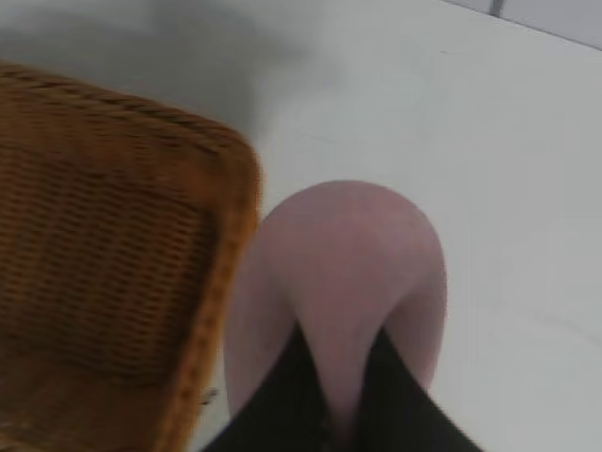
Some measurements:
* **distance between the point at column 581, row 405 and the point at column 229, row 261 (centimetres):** 21.4
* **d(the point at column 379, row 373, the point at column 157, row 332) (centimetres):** 30.6
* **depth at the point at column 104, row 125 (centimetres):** 34.0
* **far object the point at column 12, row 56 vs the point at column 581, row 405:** point at column 12, row 56
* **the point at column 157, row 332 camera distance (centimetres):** 38.2
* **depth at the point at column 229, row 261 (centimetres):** 31.7
